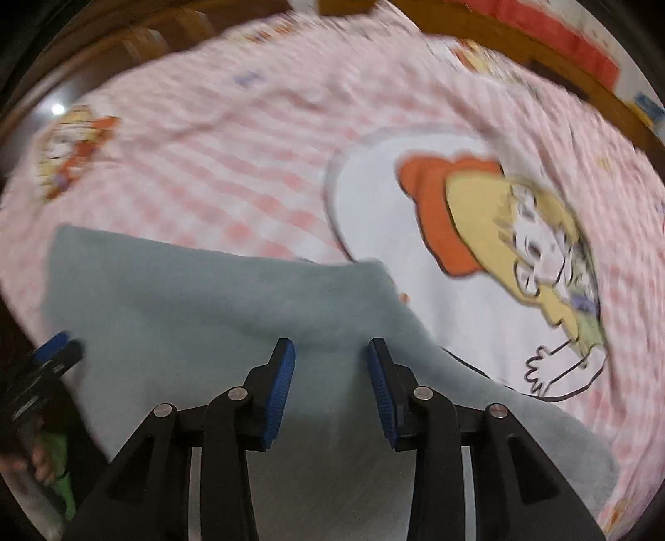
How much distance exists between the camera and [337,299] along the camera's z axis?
0.138m

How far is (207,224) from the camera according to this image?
186 mm

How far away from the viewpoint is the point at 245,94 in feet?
0.960

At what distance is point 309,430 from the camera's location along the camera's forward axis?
11.2 cm

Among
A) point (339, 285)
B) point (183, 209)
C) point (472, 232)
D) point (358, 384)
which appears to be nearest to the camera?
point (358, 384)

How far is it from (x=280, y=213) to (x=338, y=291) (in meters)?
0.087

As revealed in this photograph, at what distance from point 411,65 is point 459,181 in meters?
0.304

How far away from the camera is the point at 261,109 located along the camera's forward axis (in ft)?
0.929

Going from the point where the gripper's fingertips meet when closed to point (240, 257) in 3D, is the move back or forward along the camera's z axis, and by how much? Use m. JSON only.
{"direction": "forward", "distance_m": 0.026}

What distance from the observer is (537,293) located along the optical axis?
5.71 inches

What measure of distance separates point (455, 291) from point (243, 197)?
179 mm

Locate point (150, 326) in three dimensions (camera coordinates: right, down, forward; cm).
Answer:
(-12.1, 3.1, 13.6)

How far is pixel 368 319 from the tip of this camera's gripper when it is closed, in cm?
2.3

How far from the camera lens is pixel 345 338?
0.416 ft

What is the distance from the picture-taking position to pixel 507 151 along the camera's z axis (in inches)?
8.58

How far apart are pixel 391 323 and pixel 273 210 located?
125mm

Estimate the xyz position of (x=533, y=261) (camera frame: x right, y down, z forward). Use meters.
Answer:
(0.155, -0.015, 0.155)

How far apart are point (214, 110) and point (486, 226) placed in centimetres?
37.7

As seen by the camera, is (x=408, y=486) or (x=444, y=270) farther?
(x=444, y=270)

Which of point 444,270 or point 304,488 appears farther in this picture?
point 444,270

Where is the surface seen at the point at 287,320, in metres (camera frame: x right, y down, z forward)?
(-0.024, 0.021, 0.132)

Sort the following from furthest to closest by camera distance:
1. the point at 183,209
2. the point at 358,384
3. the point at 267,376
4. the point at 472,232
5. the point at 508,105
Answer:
the point at 508,105 → the point at 183,209 → the point at 472,232 → the point at 358,384 → the point at 267,376

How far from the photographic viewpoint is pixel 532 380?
0.119m

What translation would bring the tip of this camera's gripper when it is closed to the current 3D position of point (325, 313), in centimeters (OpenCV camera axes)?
(-0.5, -1.9, 0.3)

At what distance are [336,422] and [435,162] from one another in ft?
0.763

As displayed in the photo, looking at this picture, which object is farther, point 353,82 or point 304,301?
point 353,82

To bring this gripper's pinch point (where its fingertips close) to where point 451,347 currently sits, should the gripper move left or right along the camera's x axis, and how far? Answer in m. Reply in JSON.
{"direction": "right", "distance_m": 0.067}
